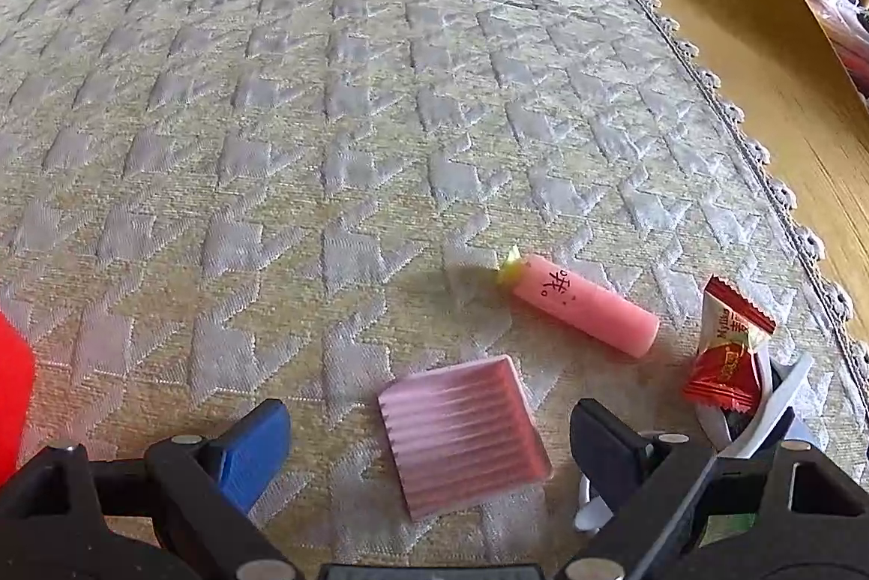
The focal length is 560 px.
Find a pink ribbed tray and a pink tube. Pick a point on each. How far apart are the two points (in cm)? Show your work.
Pink ribbed tray: at (464, 439), depth ≈ 16.4 cm
Pink tube: at (588, 307), depth ≈ 18.8 cm
Difference in the image plane ≈ 5.8 cm
Depth difference = 18.8 - 16.4 = 2.4 cm
Total distance = sqrt(difference in the image plane^2 + depth difference^2) = sqrt(5.8^2 + 2.4^2) = 6.3 cm
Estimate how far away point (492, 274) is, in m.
0.206
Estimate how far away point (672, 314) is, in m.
0.208
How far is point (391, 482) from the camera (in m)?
0.157
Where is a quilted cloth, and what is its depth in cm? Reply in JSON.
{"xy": [235, 165], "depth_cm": 21.9}
